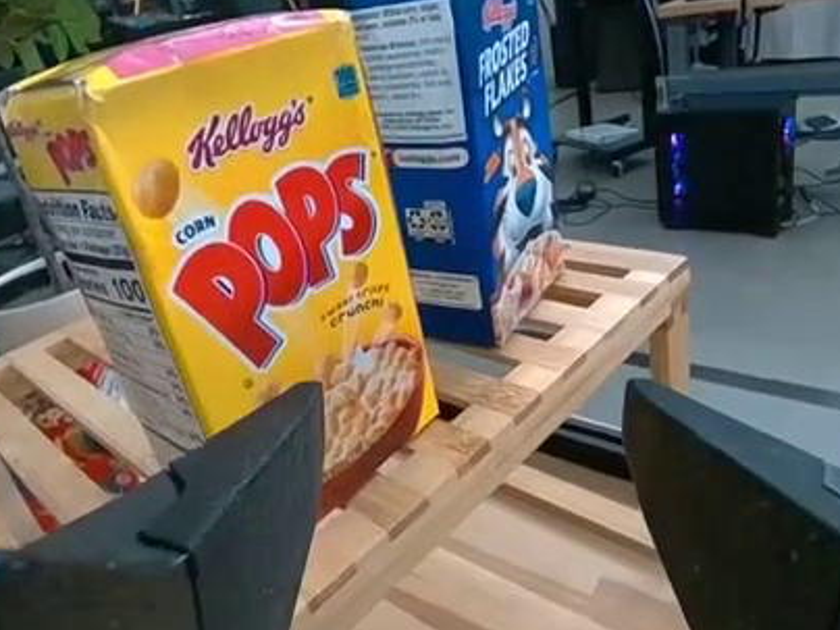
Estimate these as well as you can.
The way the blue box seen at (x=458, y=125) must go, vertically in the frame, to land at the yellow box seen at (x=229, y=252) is down.
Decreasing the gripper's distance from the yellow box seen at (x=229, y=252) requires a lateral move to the left.
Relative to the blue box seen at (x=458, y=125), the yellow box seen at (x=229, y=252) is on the left in the image.
